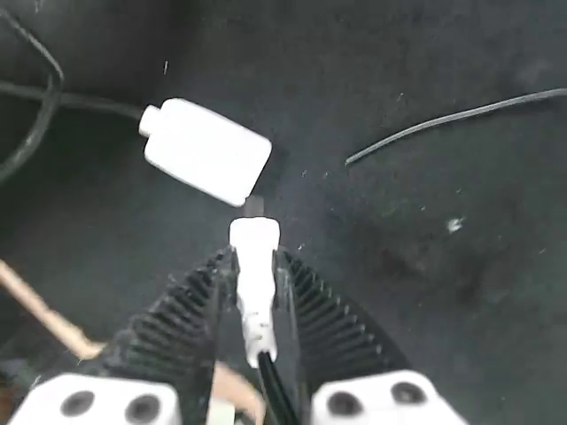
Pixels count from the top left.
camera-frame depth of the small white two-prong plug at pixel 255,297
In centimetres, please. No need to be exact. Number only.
12

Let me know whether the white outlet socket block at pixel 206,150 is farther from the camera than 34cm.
no

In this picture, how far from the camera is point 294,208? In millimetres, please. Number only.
200

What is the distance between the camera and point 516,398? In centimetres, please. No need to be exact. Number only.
24

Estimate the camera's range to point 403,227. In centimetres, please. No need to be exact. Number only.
20

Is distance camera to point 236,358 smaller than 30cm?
yes

